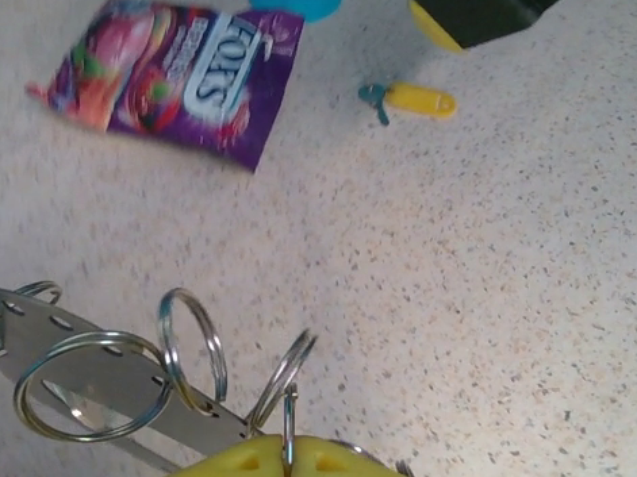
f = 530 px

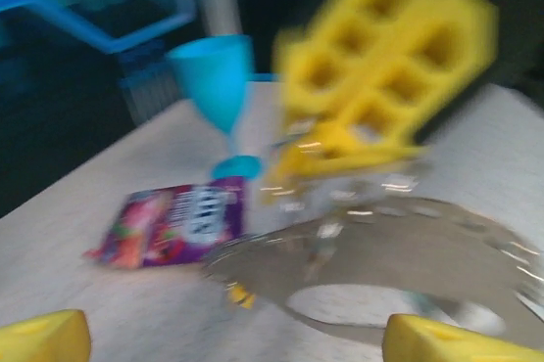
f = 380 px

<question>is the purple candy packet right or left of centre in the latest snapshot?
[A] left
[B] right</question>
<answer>A</answer>
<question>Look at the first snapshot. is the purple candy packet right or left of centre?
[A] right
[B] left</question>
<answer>B</answer>
